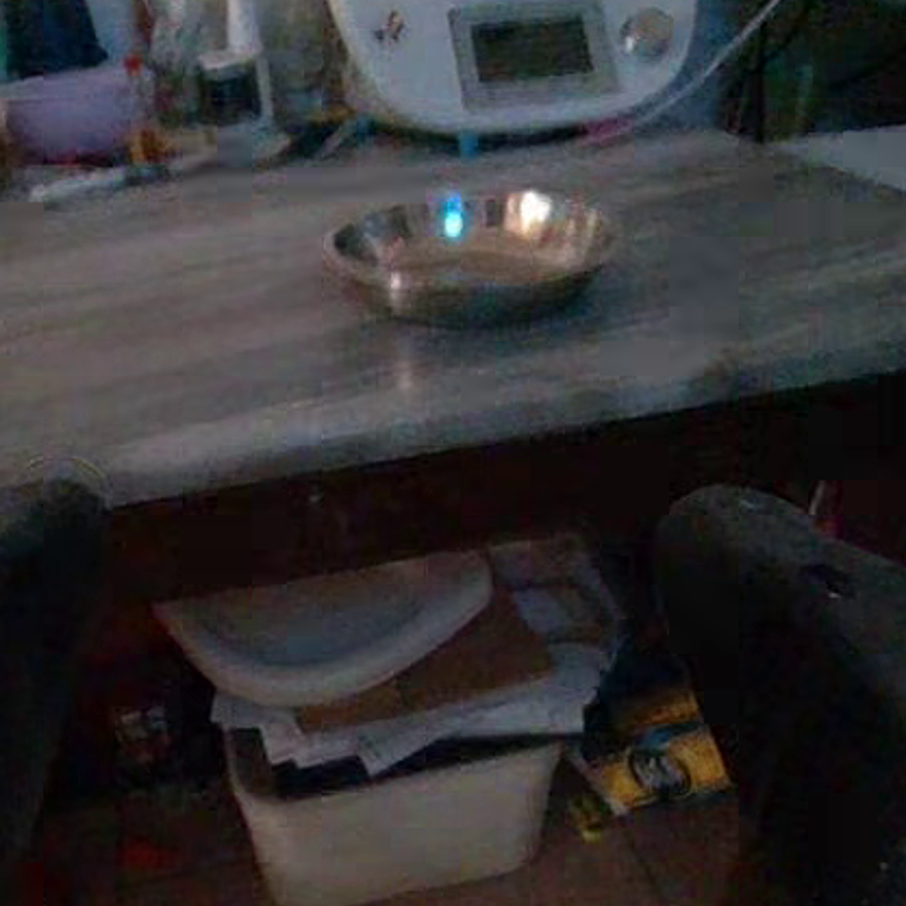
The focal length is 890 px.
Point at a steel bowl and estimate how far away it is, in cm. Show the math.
Location: (463, 261)
Edge pixels: (334, 267), (611, 251)
Size in the image = √((611 − 334)² + (267 − 251)²) = 277 px
Physical size ≈ 12.8 cm
Distance = focal length × physical size / size in the image = 890 × 12.8 / 277 = 41.1 cm
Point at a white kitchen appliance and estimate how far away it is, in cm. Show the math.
Location: (468, 46)
Edge pixels: (346, 46), (687, 46)
Size in the image = 687 − 346 = 341 px
Physical size ≈ 26.3 cm
Distance = focal length × physical size / size in the image = 890 × 26.3 / 341 = 68.6 cm
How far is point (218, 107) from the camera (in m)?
0.789
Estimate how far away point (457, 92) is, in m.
0.663
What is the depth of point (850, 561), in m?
0.077
